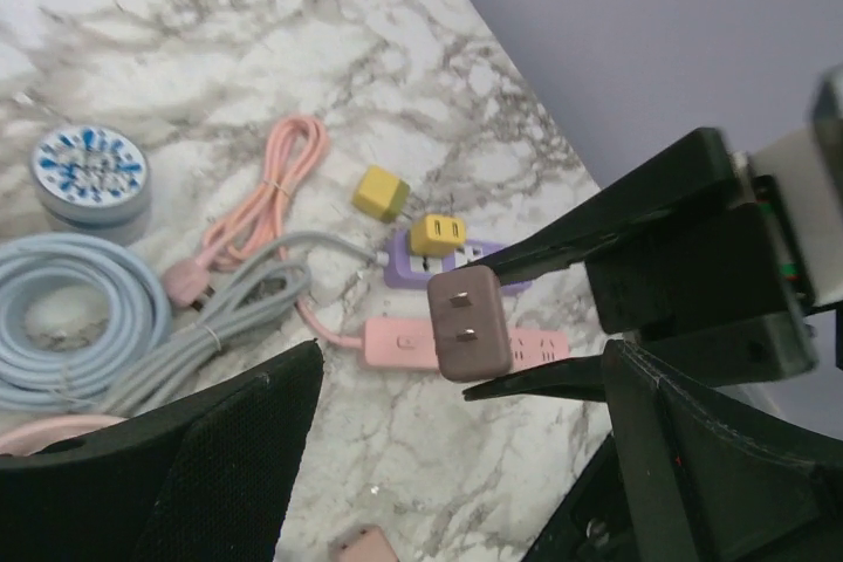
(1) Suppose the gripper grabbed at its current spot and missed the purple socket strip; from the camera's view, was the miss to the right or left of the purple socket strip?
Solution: right
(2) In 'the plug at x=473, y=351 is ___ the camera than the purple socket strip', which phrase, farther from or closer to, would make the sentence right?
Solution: closer to
